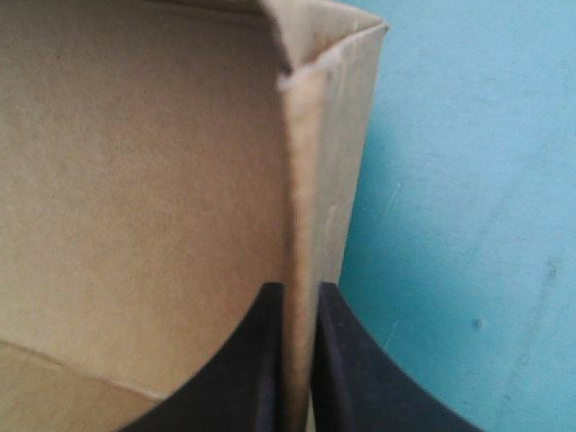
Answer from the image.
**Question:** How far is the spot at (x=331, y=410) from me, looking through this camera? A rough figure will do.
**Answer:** It's about 8 centimeters away.

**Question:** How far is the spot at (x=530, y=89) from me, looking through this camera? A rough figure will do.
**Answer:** It's about 20 centimeters away.

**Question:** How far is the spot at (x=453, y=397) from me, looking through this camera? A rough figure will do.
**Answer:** It's about 20 centimeters away.

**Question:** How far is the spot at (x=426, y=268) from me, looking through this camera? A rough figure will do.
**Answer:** It's about 21 centimeters away.

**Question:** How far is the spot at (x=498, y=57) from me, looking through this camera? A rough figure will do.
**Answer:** It's about 20 centimeters away.

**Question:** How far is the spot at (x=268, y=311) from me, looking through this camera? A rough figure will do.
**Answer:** It's about 10 centimeters away.

